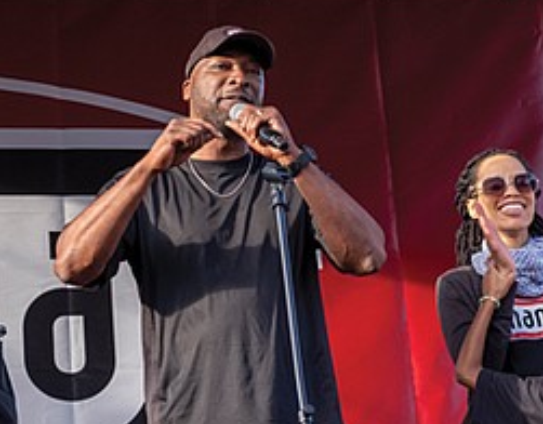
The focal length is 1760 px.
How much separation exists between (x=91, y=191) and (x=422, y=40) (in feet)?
5.36

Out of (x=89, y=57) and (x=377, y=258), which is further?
(x=89, y=57)

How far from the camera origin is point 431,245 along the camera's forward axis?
25.2ft

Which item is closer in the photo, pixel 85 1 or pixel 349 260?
pixel 349 260

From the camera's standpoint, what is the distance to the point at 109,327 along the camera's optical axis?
739 cm

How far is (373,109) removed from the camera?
777 centimetres

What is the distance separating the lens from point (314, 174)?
400cm

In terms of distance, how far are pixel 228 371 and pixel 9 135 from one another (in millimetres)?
3821

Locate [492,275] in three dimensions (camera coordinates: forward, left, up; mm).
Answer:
(4670, -574, -168)

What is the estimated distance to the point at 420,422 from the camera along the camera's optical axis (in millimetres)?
7437

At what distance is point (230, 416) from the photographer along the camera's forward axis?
3.84m

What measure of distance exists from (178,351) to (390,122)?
3.94 metres

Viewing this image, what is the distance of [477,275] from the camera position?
4829mm

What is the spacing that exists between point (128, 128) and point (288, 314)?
3.89 metres

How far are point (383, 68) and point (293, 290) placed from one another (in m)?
4.11

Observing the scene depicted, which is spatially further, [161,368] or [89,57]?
[89,57]

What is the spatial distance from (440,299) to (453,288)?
6 cm

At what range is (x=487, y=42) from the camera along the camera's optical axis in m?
7.96

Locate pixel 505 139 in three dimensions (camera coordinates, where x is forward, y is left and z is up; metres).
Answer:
(7.81, -1.01, 0.31)

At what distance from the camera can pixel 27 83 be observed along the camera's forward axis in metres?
7.62

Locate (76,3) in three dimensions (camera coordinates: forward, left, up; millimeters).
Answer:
(7735, 853, 916)
